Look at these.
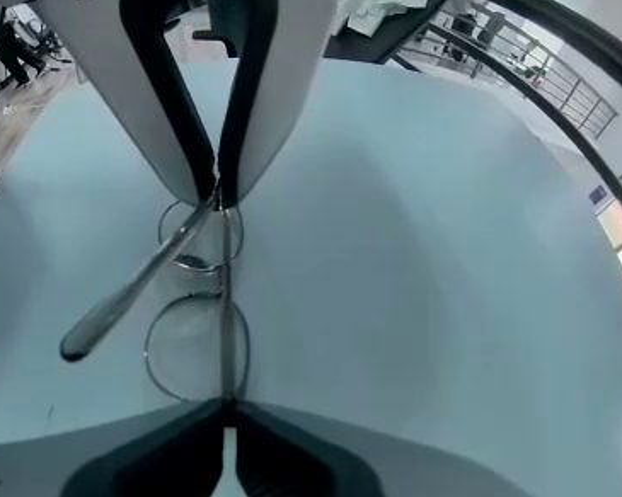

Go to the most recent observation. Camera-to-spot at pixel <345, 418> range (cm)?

about 11.2cm

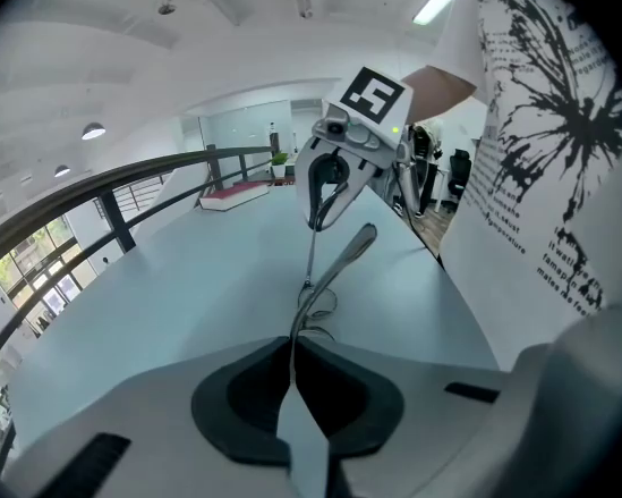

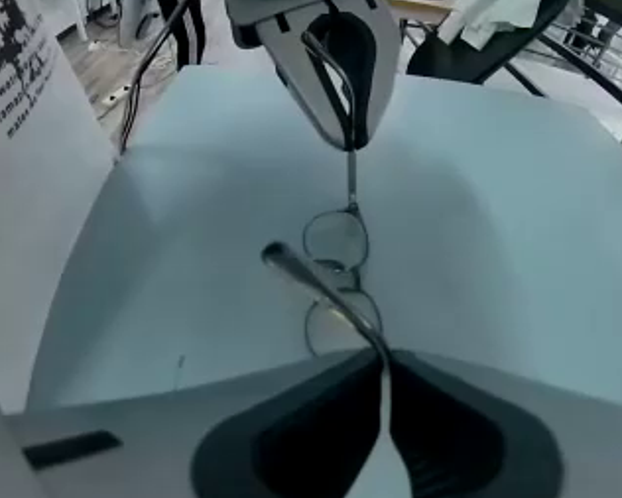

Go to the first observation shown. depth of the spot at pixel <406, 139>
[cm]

about 25.9cm

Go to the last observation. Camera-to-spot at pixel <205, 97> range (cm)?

about 36.2cm

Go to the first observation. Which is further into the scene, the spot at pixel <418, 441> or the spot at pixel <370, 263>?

the spot at pixel <370, 263>

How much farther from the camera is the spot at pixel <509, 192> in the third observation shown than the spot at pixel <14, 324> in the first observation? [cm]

18.8cm

